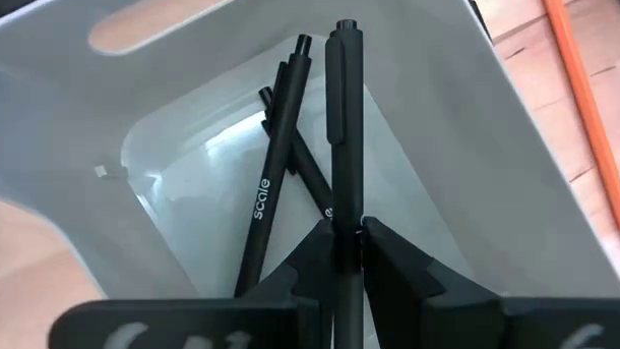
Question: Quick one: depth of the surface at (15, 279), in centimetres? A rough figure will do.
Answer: It's about 15 cm away.

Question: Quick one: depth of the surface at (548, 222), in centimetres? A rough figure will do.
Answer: It's about 11 cm away.

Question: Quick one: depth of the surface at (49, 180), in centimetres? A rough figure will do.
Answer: It's about 11 cm away.

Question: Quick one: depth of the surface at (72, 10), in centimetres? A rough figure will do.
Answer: It's about 9 cm away.

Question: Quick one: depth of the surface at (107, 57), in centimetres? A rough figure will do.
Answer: It's about 11 cm away.

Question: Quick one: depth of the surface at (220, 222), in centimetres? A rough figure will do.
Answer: It's about 16 cm away.

